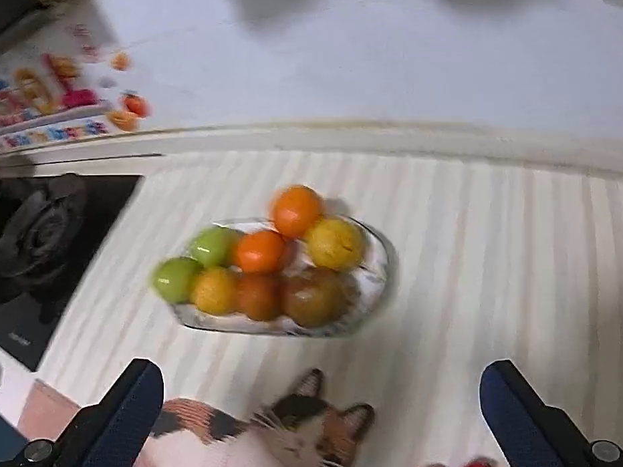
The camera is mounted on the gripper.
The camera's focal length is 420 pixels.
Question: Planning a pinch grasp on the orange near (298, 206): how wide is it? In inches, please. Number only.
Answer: 2.4

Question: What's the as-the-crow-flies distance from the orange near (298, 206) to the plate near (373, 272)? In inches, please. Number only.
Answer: 4.4

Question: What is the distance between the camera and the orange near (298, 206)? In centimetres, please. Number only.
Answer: 46.6

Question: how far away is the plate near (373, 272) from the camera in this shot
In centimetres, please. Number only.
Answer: 45.4

